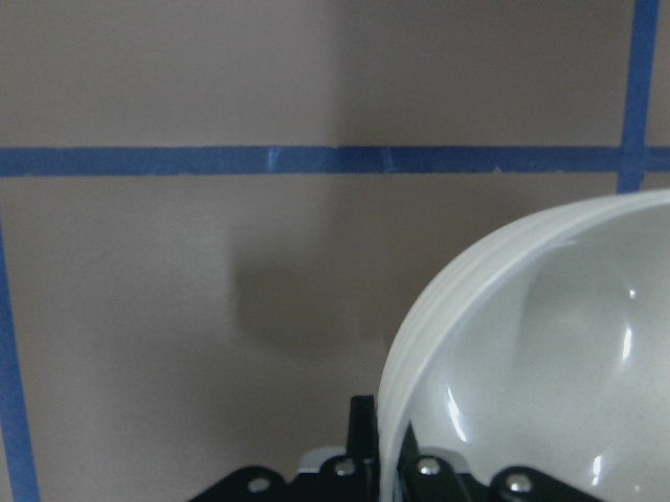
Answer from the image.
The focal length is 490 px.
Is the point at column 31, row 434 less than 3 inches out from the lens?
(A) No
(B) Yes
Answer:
A
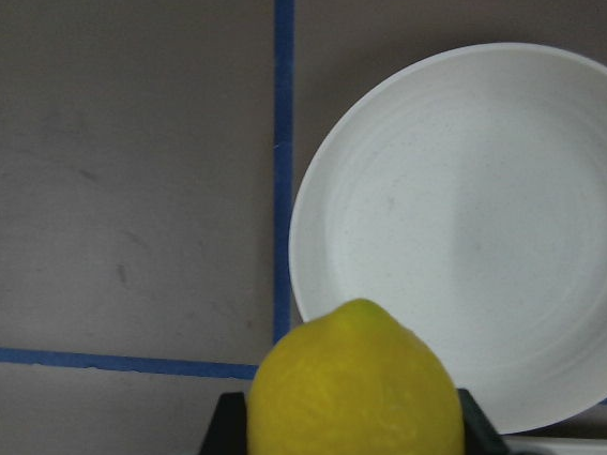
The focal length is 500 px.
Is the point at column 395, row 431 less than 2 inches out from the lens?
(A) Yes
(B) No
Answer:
B
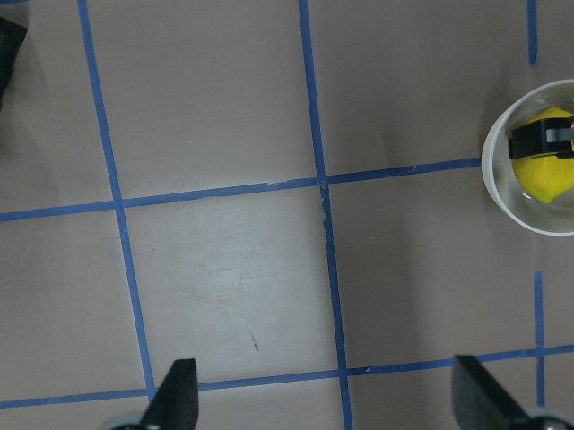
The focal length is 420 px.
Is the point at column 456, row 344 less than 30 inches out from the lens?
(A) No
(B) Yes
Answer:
B
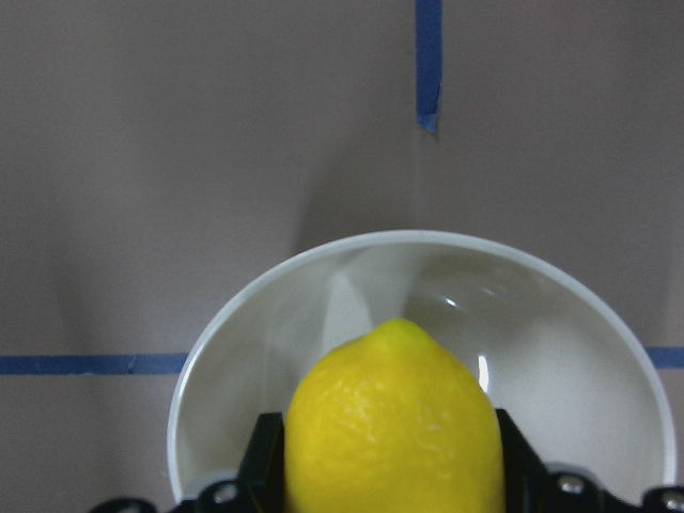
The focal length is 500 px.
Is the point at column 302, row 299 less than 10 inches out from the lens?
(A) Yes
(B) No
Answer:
A
